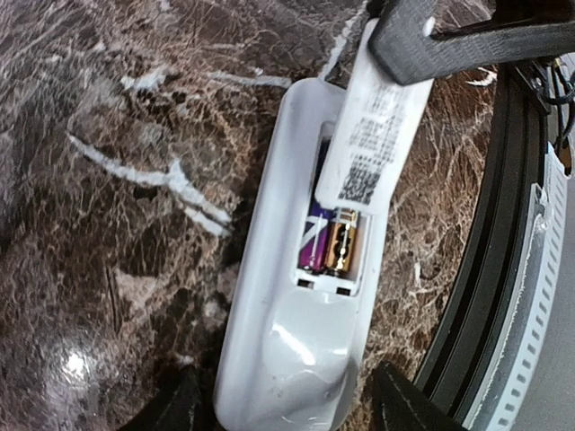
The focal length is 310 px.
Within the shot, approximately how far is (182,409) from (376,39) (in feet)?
0.370

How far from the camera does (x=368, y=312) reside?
0.321ft

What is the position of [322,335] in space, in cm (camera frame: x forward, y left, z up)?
(9.0, -1.3, -3.7)

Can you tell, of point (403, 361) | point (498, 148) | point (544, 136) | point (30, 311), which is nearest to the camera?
point (30, 311)

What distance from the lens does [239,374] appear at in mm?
83

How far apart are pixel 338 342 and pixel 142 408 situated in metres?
0.073

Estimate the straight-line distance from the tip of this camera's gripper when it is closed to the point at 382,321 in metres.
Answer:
0.051

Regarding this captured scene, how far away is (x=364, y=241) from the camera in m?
0.102

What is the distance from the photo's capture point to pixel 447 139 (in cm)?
15.2

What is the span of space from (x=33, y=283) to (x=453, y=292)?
0.603 ft

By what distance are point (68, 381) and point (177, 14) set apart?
0.157 meters

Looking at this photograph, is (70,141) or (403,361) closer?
(70,141)

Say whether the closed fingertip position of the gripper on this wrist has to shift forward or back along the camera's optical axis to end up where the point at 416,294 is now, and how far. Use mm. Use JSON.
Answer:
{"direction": "forward", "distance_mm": 37}

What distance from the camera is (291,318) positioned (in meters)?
0.089

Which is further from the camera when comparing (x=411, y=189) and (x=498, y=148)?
(x=498, y=148)

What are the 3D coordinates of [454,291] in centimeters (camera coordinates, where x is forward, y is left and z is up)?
(13.7, -8.9, -3.8)

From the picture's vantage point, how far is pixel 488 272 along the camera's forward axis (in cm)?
14.8

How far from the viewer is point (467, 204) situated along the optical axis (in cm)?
14.9

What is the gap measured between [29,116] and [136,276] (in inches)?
3.08

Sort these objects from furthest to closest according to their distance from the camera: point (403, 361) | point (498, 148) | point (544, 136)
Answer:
point (544, 136) → point (498, 148) → point (403, 361)

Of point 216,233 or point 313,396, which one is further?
point 216,233

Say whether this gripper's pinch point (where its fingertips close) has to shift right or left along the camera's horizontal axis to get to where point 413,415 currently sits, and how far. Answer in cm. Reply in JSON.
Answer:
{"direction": "right", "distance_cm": 3.0}

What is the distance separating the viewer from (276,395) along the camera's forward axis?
0.274 ft

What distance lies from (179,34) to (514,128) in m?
0.236

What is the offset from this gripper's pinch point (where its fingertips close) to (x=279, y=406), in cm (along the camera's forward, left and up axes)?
(-0.9, 0.2, -0.4)

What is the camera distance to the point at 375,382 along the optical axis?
87mm

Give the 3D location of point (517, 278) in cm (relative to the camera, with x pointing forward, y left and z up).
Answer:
(15.5, -15.4, -4.0)
